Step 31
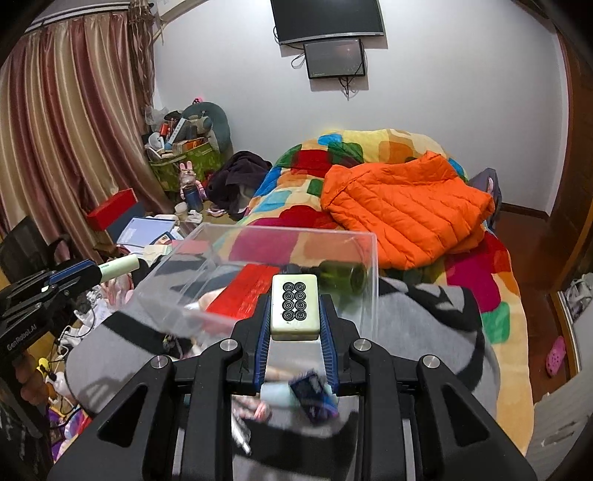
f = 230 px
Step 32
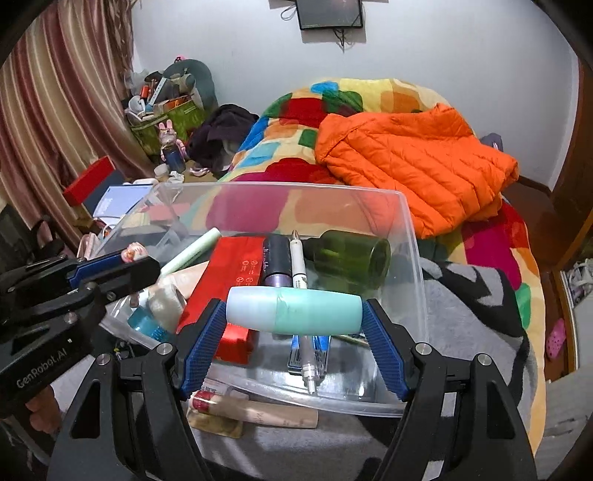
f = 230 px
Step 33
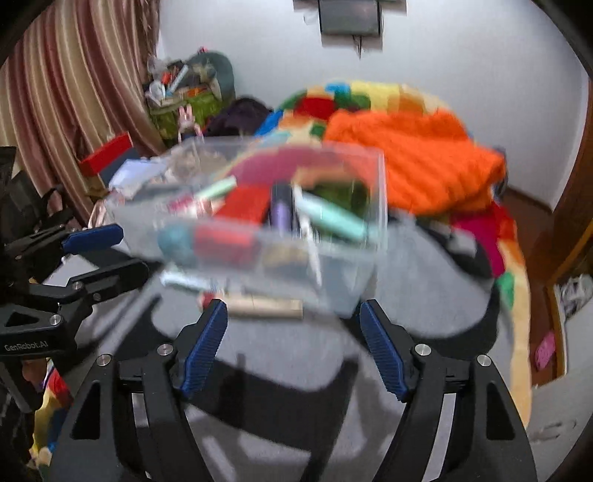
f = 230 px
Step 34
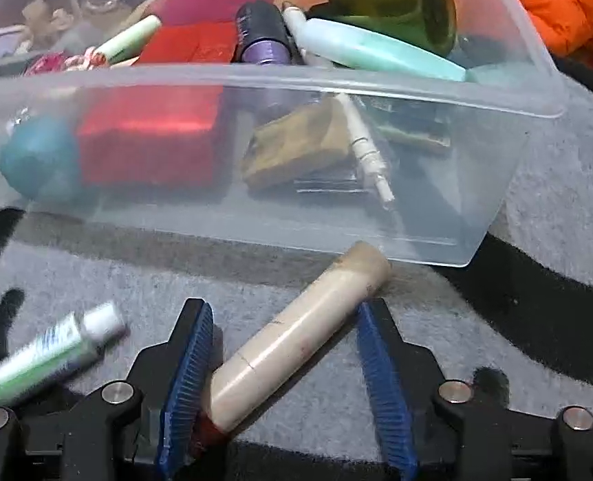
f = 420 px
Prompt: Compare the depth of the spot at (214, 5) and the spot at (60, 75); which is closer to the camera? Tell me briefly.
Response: The spot at (60, 75), it seems.

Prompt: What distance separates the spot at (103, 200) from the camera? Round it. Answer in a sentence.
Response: That's 14 centimeters.

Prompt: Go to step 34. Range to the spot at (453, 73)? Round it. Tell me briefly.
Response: 15 centimeters.

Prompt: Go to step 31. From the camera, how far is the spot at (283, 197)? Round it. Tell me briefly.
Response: Estimated at 73 centimeters.

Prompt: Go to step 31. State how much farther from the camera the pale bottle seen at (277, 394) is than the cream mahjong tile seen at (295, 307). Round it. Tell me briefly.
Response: by 6 centimeters

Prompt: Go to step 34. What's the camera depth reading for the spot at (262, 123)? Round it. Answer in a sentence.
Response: It's roughly 10 centimeters from the lens.

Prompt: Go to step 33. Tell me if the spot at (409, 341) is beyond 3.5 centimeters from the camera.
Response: yes

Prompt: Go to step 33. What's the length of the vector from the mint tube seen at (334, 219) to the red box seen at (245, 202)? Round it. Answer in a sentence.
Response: The distance is about 11 centimeters.

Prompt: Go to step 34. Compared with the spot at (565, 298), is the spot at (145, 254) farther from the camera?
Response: yes

